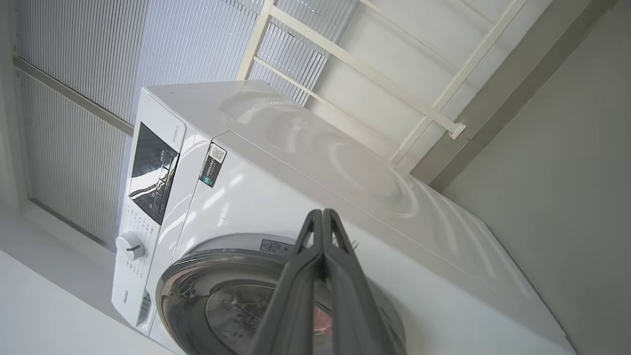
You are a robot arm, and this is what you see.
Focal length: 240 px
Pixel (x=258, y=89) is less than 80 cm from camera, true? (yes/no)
yes
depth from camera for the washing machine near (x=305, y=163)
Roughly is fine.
41 cm
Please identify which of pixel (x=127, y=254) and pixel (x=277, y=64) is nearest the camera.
pixel (x=127, y=254)
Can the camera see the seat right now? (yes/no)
no
